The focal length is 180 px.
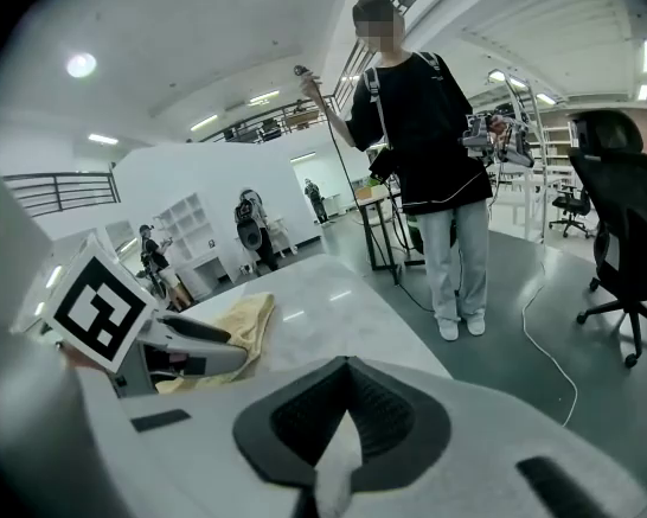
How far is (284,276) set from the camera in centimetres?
43.1

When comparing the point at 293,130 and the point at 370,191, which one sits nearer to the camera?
the point at 370,191

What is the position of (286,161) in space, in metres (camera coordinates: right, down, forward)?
(-0.774, -1.939, 3.382)

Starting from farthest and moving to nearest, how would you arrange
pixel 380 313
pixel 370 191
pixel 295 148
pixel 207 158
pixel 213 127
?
pixel 213 127 → pixel 295 148 → pixel 207 158 → pixel 370 191 → pixel 380 313

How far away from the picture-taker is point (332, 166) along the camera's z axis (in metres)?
5.63

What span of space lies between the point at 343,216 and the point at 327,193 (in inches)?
39.49

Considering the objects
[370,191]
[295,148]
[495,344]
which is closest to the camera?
[495,344]

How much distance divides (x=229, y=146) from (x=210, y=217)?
56.51 inches

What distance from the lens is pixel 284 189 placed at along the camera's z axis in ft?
11.55

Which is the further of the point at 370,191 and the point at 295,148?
the point at 295,148

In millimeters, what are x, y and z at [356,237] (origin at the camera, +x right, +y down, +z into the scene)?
(572, -383, 3127)

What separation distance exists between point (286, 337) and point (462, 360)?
37.36 inches

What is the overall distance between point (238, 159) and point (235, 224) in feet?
4.23

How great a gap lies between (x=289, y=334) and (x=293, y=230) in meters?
3.65

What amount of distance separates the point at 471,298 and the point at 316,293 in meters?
0.94

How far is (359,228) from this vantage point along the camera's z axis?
3.65 m

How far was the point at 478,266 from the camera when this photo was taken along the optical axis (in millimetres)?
691

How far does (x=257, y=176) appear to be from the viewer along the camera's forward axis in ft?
11.00

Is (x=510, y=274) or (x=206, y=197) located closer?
(x=510, y=274)

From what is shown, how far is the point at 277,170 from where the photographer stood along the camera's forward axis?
339.6 cm

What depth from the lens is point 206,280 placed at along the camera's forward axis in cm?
336.9

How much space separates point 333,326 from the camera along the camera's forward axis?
0.713 feet

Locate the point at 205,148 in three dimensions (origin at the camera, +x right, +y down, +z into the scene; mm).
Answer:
(-2368, -2170, 2991)
